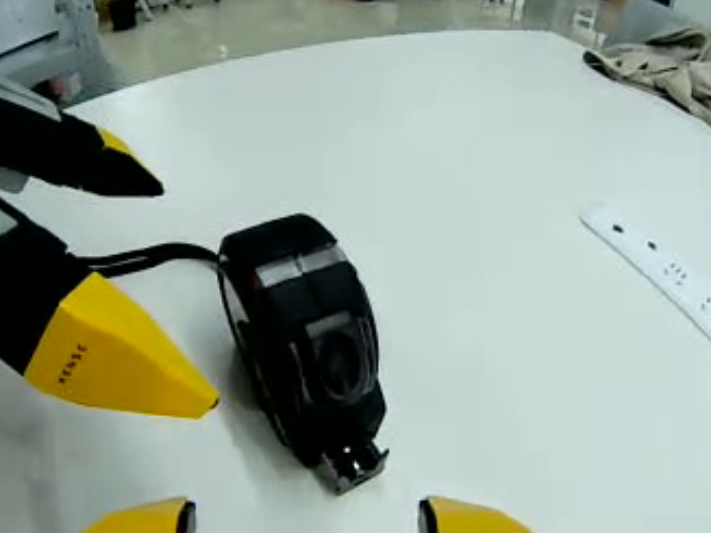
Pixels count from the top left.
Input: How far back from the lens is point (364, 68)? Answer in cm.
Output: Maybe 54.0 centimetres.
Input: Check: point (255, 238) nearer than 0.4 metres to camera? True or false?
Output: true
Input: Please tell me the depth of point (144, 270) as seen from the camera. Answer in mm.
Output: About 270 millimetres from the camera.
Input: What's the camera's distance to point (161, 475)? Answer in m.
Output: The camera is 0.179 metres from point (161, 475).
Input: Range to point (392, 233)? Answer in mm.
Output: The camera is 308 millimetres from point (392, 233).
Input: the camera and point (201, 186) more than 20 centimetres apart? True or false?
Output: true
